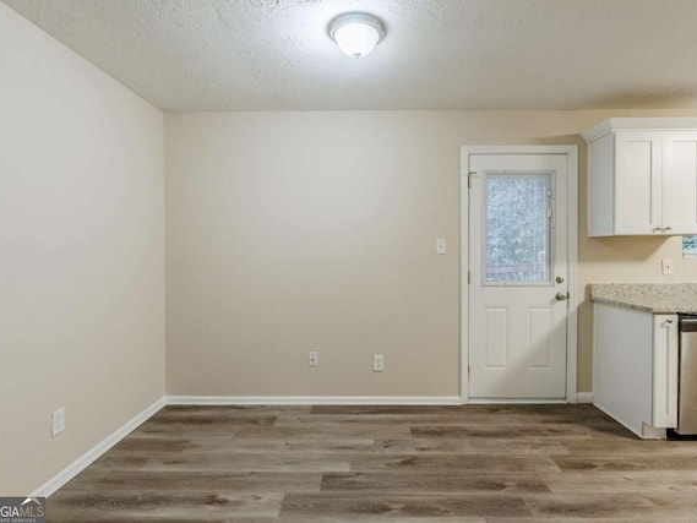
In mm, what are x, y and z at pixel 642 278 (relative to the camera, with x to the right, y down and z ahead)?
(2386, 139, 3157)

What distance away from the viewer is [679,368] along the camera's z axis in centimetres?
250

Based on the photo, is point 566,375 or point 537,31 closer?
point 537,31

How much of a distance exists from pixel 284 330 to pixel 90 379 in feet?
4.45

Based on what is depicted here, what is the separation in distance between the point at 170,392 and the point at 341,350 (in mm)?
1463

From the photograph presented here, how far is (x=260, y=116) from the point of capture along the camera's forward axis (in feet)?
10.7

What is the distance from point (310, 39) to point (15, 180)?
161 centimetres

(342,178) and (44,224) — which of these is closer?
(44,224)

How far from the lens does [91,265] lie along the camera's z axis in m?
2.45

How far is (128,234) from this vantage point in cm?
283

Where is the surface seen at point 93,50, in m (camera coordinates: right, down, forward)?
(-1.45, -1.20, 2.30)

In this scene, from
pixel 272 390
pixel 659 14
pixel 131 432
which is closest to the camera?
pixel 659 14

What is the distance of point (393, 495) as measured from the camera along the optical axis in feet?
6.65

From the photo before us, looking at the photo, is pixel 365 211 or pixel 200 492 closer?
pixel 200 492

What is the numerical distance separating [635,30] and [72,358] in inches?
138

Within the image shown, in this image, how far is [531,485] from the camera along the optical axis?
2082 millimetres

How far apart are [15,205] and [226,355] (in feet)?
6.05

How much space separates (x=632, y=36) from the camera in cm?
207

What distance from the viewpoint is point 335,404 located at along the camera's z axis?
129 inches

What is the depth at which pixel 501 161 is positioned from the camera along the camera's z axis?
3.21m

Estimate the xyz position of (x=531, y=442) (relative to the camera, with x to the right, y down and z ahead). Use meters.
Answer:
(1.19, 1.18, 2.56)

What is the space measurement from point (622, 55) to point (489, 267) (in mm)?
1647

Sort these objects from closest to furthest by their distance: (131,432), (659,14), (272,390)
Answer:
(659,14) → (131,432) → (272,390)
